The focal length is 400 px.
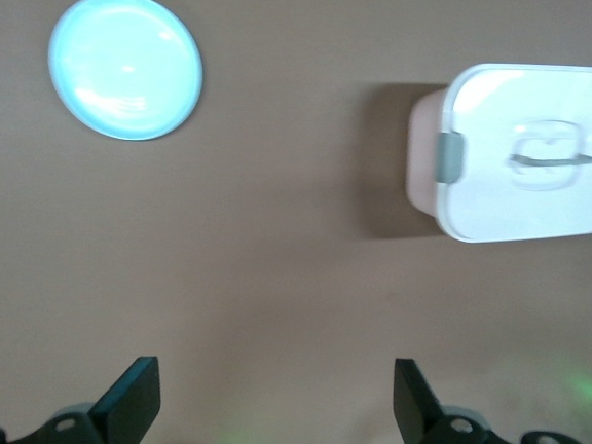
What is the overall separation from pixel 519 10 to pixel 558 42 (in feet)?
0.323

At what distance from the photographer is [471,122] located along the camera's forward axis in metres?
0.515

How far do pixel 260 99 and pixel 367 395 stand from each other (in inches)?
22.41

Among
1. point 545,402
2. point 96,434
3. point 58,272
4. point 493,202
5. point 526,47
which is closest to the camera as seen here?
point 96,434

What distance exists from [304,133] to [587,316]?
2.429 feet

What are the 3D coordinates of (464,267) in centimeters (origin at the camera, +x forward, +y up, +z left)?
(74.3, -8.6, -31.7)

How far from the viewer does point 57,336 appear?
60.0 cm

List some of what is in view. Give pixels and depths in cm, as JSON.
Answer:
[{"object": "box", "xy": [524, 149], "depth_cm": 54.3}]

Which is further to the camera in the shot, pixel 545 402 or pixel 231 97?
pixel 545 402

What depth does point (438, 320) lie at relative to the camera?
753mm

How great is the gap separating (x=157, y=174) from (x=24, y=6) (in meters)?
0.260

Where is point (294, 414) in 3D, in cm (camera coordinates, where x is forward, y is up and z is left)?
(72.2, -35.4, 0.3)

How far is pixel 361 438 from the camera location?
768 mm

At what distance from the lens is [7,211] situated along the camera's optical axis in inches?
21.79

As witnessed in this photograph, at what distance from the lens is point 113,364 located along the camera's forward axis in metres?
0.628

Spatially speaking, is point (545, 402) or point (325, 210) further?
point (545, 402)

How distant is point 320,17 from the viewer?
597mm

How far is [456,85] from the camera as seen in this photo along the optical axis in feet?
1.664
